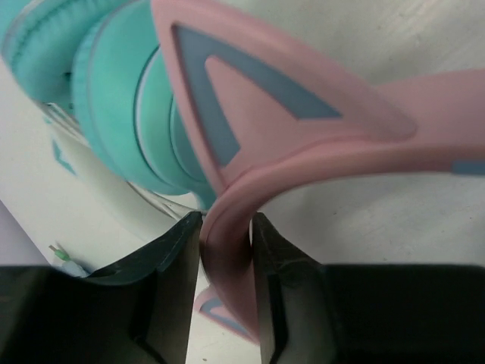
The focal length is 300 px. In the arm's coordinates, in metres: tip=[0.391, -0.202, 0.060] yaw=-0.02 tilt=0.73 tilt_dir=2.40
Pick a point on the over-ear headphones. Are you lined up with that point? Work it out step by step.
Over-ear headphones: pixel (318, 145)
Spot straight below the gripper: (265, 189)
Gap right in the picture ≈ 0.052 m
Gap up in the picture ≈ 0.054 m
Picture right, in the arm's axes = (cos(yaw), sin(yaw)) = (cos(-0.02), sin(-0.02)) = (1.000, -0.020)
Picture up, in the arm's axes = (-sin(yaw), cos(yaw)) = (0.020, 1.000)
Move = gap right × picture right + gap up × picture up = 0.052 × (1.000, -0.020) + 0.054 × (0.020, 1.000) = (0.053, 0.053) m
Target = tip + move = (0.391, -0.202) + (0.053, 0.053) = (0.444, -0.149) m
Length of the move = √(0.053² + 0.053²) = 0.075 m
Lined up (within 0.02 m)? 0.075 ≥ 0.02, so no
